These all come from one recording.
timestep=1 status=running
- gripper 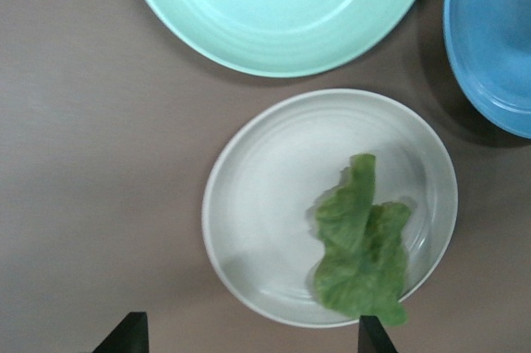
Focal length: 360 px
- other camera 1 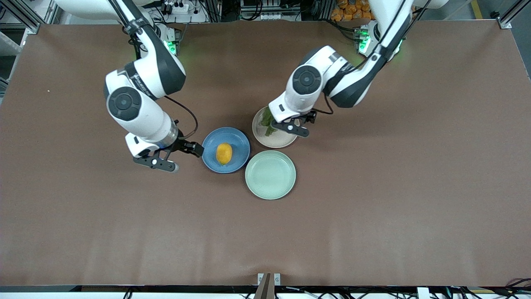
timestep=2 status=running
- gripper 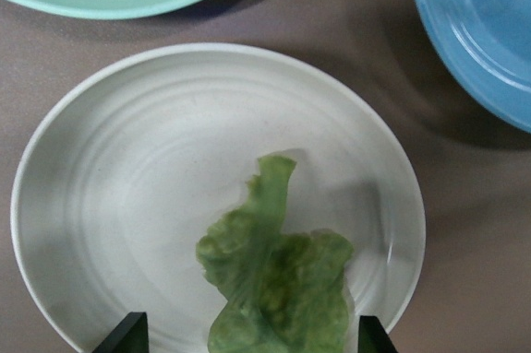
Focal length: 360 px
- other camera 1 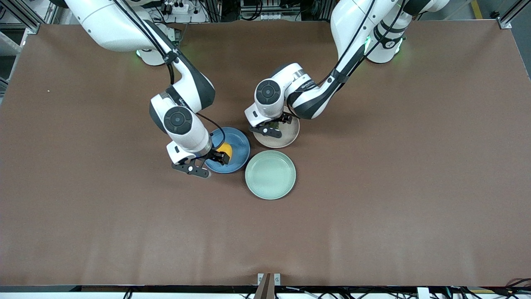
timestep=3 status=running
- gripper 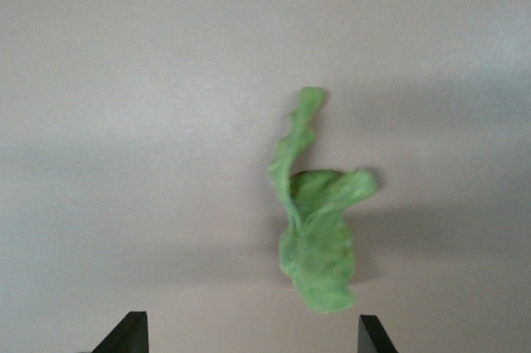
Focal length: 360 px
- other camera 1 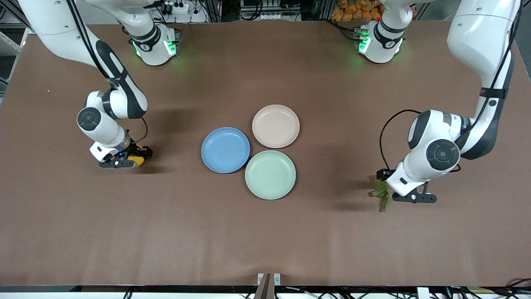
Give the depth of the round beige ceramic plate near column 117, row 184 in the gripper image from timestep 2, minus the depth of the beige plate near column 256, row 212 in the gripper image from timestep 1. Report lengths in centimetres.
-11.0 centimetres
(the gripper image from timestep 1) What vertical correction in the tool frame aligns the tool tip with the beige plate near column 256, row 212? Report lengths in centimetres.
3.9 centimetres up
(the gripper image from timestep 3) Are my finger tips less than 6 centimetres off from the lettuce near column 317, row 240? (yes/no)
No
